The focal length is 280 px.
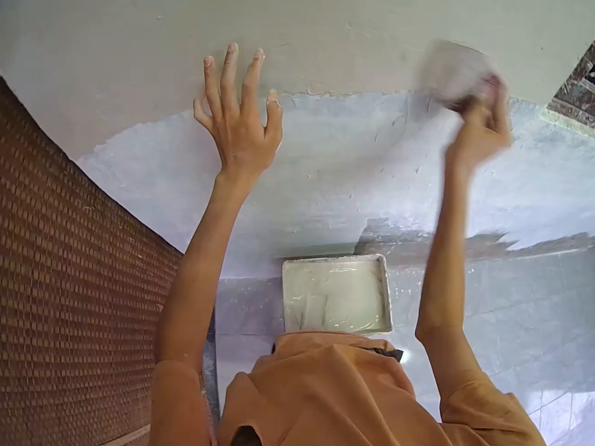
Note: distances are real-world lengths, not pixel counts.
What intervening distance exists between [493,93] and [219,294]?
140.0 centimetres

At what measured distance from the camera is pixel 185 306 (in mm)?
283

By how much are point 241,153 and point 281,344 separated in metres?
0.374

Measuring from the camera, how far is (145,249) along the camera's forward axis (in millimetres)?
900

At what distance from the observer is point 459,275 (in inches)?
12.41

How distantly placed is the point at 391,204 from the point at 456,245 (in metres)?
0.388

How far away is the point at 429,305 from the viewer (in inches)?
13.58

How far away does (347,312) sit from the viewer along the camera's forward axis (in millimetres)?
887

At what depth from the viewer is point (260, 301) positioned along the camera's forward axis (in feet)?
4.572

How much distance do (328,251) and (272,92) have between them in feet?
2.871

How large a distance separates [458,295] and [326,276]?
0.637 metres

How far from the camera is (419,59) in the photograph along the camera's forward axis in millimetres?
274

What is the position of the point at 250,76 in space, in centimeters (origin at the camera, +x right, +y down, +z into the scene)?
(-5.5, -15.7, 26.5)

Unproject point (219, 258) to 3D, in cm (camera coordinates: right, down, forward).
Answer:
(-9.5, 4.2, 32.2)

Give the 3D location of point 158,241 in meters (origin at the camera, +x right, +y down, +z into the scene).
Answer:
(-0.546, 0.068, 0.977)

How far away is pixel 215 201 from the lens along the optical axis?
330mm

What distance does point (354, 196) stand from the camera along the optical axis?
2.123 feet

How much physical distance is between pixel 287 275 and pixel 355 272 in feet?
0.770
